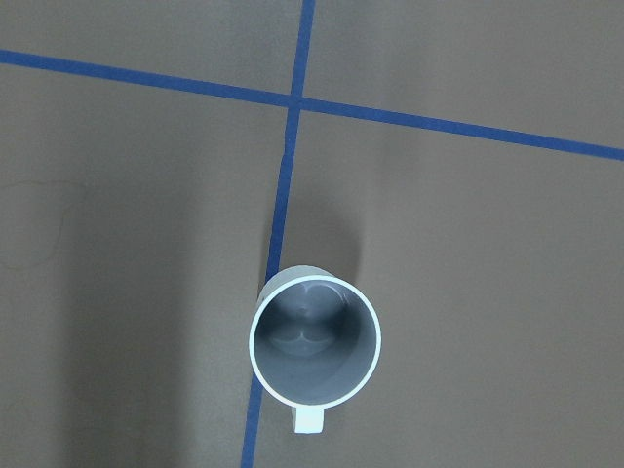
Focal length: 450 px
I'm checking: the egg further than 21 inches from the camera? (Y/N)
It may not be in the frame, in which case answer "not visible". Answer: not visible
the depth at the cup, in inches? Round it. Just the number. It may not be in the frame, in which case answer "not visible". Answer: 15
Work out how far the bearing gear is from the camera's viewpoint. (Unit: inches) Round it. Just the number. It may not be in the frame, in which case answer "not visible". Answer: not visible
